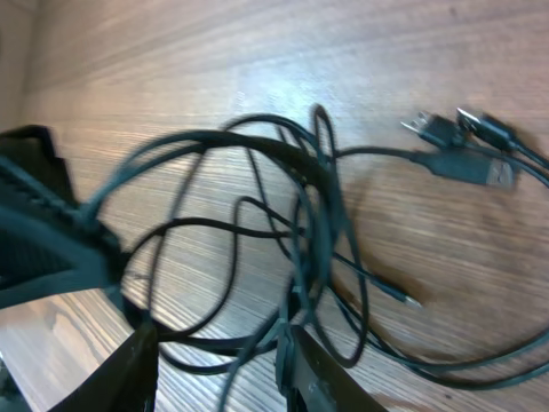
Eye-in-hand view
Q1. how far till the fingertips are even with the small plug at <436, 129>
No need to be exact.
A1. 13 centimeters

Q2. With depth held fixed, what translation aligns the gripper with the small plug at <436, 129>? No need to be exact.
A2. right: 12 centimeters / up: 2 centimeters

